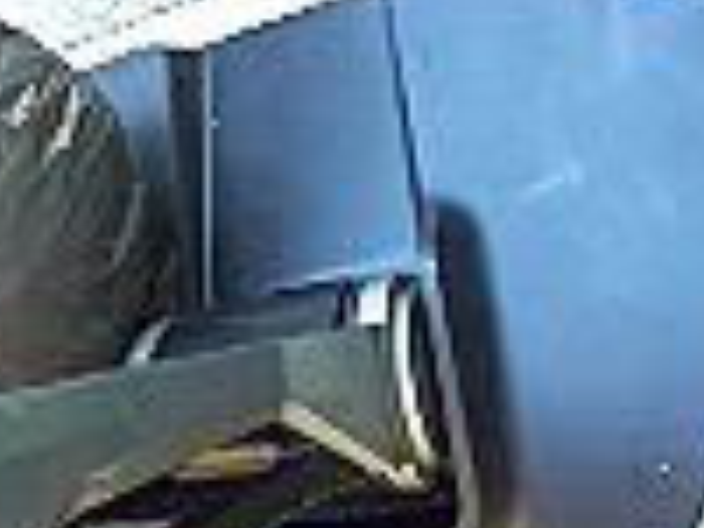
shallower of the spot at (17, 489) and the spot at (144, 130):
the spot at (17, 489)
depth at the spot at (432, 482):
36.6 cm
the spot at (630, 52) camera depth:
39.2 cm
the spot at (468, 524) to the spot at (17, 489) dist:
28.1 cm
